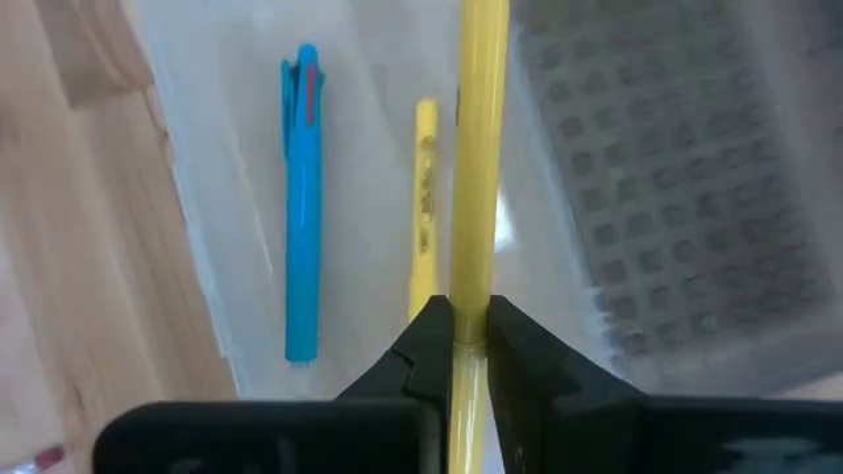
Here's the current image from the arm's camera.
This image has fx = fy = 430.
**Pick the farther one: the blue pen @ (300, 198) or the yellow pencil @ (477, 158).**
The blue pen

**What is the maximum extent of the blue pen @ (300, 198)? Roughly is fine.**
Around 5 inches

**Quick check: the blue pen @ (300, 198) wider than 1.2 inches? Write 1 for yes and 0 for no.**
0

